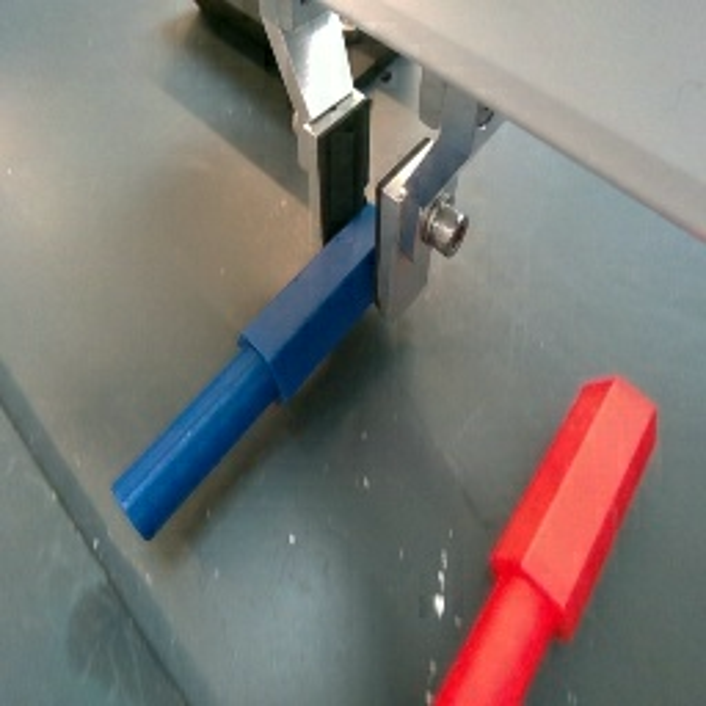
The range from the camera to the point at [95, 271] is 17.1 cm.
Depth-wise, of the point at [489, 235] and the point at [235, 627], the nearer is the point at [235, 627].
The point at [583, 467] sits 11.3 cm from the camera.
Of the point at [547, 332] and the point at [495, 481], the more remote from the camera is the point at [547, 332].
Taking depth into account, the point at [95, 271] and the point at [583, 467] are 18.0 cm apart.
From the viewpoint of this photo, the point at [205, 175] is 19.5 cm away.
